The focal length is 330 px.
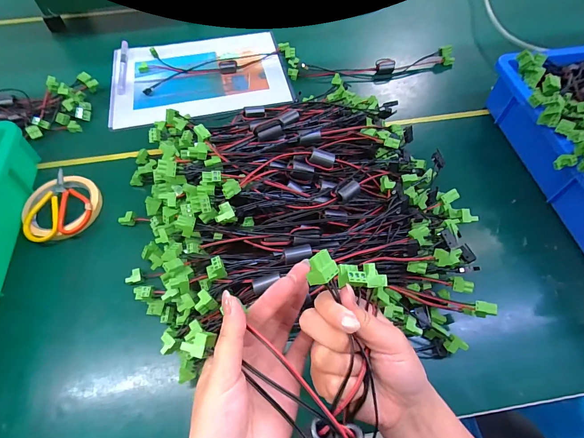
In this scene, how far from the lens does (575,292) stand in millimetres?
396

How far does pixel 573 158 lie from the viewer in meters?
0.388

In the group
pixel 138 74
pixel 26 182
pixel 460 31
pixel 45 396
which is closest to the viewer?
pixel 45 396

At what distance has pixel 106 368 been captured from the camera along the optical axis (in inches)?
13.62

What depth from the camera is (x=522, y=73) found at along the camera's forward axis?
1.577 feet

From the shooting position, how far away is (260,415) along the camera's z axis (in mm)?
213

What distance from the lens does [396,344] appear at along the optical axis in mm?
218

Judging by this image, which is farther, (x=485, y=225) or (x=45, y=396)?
(x=485, y=225)

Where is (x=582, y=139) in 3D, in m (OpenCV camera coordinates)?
(0.320, -0.088, 0.375)

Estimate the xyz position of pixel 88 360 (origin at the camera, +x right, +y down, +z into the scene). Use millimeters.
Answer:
(-220, 152, 350)

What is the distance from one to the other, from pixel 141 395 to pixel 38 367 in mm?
119

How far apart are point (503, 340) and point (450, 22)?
65.0 cm

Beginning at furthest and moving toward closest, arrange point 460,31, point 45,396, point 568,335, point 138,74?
point 460,31 → point 138,74 → point 568,335 → point 45,396

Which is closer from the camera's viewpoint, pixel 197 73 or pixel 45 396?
pixel 45 396

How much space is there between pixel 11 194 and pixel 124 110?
219mm

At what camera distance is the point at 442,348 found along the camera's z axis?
34.7 cm

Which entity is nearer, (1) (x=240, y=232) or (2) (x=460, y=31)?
(1) (x=240, y=232)

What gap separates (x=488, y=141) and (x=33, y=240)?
0.650 metres

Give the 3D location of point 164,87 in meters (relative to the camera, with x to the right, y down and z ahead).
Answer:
(-0.224, -0.229, 0.572)

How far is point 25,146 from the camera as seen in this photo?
0.442 metres

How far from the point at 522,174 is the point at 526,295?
177 millimetres

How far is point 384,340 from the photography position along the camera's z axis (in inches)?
8.54

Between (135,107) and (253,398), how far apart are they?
0.516 metres
